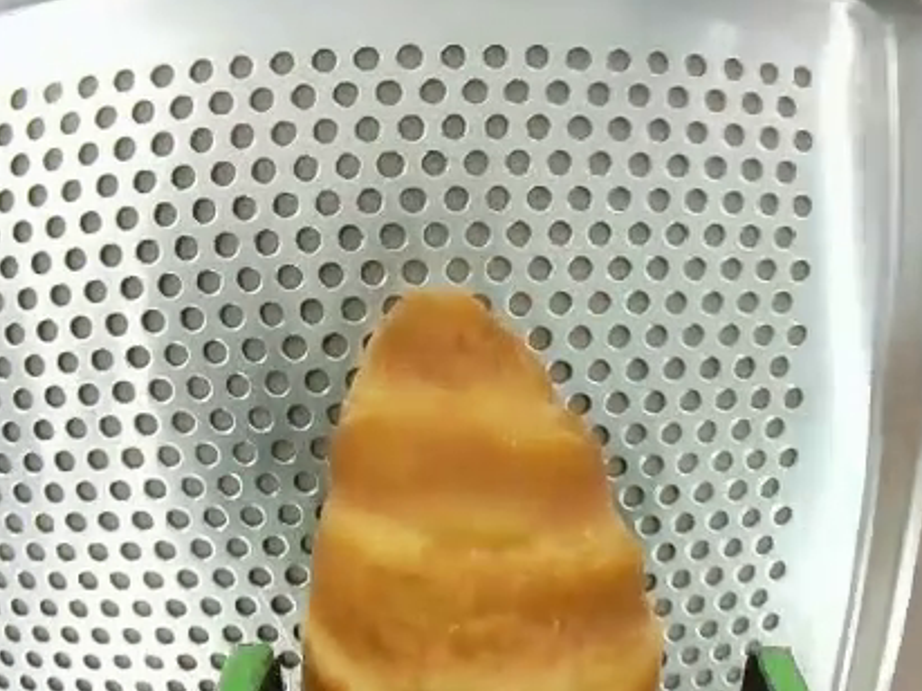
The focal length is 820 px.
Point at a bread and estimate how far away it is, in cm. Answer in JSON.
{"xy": [485, 636], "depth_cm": 12.7}
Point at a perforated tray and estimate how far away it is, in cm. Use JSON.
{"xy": [115, 191], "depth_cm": 14.3}
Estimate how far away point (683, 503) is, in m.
0.174
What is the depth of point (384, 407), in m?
0.132
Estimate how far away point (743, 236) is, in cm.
16.2
